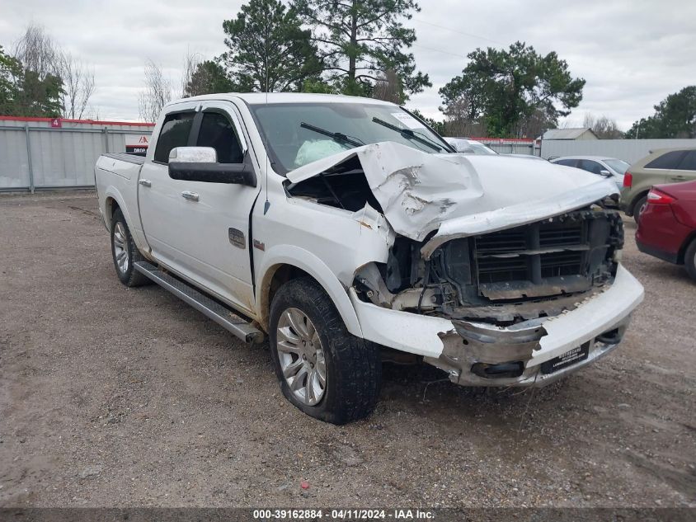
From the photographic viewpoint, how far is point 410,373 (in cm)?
430

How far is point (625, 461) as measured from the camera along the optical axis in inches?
126

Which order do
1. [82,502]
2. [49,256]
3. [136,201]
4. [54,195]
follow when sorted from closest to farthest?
1. [82,502]
2. [136,201]
3. [49,256]
4. [54,195]

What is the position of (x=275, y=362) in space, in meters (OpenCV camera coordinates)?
(-0.47, 0.66, 3.90)

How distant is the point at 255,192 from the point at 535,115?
1790 inches

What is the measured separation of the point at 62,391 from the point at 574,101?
47.0 m

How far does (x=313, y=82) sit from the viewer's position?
29.1m

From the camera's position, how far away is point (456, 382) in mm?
2993

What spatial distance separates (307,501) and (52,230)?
32.6ft

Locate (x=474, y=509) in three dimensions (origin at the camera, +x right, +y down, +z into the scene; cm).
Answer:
(60, 117, 281)

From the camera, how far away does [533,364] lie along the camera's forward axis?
296 cm

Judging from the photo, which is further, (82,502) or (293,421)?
(293,421)

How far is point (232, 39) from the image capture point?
30574 mm

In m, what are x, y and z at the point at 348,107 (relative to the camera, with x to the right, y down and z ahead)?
(0.00, -1.23, 4.77)

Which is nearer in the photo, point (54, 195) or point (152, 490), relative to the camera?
point (152, 490)

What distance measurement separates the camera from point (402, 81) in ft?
99.1

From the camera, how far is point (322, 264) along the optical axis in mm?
3267

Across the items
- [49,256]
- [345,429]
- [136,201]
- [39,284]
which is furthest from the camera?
[49,256]

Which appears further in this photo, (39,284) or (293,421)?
(39,284)

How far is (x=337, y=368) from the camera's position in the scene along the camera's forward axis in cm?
325

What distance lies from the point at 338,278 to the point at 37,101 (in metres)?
37.2

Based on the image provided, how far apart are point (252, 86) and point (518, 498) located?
97.8ft

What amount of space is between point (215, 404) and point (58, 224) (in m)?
9.44
